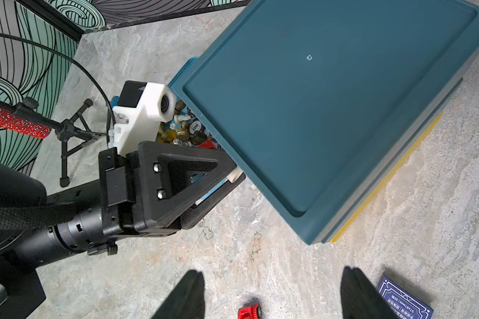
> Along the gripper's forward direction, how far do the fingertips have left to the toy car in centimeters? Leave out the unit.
16
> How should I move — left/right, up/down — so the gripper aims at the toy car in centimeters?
2 to the left, 28 down
